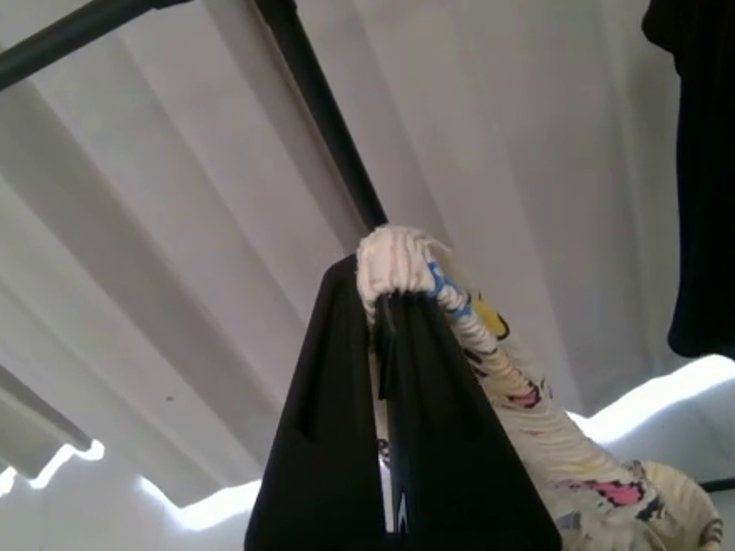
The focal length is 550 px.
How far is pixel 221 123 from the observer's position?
2.708 ft

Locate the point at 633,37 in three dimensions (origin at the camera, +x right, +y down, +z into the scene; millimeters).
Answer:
(370, -333, 805)

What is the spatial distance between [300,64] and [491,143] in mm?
558

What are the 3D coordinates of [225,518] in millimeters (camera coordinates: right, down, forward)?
(-349, 593, 1298)

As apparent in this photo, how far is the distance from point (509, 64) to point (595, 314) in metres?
0.555

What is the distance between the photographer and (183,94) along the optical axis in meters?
0.787

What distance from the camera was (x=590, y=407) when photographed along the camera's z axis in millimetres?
1194

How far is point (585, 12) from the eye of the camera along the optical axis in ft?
2.590

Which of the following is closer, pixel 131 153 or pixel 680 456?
pixel 131 153

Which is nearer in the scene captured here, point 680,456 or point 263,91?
point 263,91

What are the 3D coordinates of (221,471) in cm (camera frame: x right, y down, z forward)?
(-38.4, 51.5, 139.9)

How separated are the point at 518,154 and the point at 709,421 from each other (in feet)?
2.157

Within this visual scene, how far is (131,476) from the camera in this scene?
4.810ft

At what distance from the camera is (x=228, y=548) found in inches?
49.19

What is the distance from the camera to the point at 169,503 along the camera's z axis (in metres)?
1.378

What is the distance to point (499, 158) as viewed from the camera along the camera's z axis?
0.902 meters

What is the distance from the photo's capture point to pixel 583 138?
0.904 m

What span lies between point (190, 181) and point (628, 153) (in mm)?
712

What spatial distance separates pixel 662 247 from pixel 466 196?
1.291 ft

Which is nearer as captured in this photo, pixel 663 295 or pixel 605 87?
pixel 605 87

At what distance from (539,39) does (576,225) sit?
0.345 metres
